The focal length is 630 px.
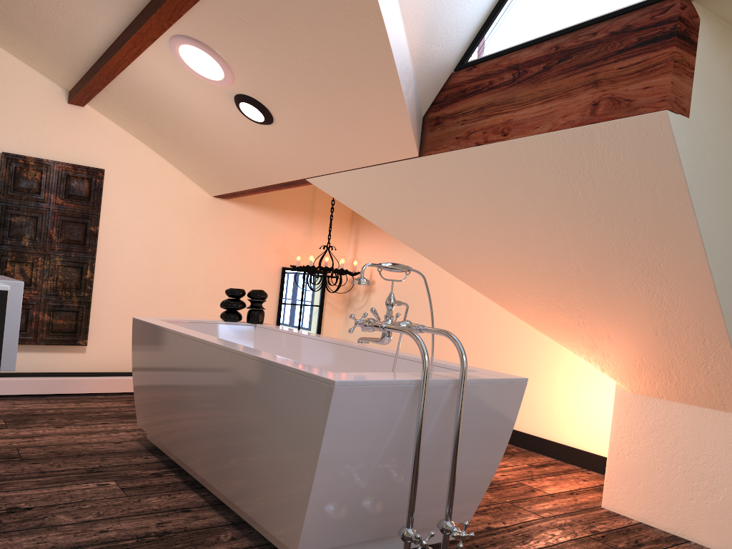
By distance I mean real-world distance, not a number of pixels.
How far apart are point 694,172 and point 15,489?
2.78 meters

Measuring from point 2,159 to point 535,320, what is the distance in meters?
3.57

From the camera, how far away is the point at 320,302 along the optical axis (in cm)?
572

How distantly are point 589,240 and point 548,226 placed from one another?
0.61 feet

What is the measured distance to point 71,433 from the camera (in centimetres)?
343

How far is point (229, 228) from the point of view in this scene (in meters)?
5.18

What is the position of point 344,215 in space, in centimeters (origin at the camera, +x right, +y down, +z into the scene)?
(-20, -77, 581)

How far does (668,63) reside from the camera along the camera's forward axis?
1999 mm

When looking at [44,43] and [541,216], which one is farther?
[44,43]

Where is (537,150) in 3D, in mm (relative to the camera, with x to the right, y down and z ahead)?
(662, -575, 2437)

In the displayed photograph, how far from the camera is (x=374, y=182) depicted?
3.35 m

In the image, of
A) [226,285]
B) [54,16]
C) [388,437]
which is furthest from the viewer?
[226,285]

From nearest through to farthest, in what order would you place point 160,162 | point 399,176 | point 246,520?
point 246,520 < point 399,176 < point 160,162

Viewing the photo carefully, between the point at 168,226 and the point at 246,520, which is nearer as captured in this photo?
the point at 246,520

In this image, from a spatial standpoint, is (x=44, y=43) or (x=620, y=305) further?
(x=44, y=43)

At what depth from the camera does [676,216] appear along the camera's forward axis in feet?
7.10

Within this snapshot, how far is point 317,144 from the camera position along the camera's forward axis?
3.38 metres

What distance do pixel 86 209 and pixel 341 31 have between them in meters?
2.83

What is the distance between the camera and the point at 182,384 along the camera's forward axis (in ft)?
9.04

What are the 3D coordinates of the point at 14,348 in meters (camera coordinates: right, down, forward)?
(-1.04, 0.14, 1.87)

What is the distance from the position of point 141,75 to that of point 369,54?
5.85ft

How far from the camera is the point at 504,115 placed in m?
2.56

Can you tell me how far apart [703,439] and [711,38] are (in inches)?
60.4
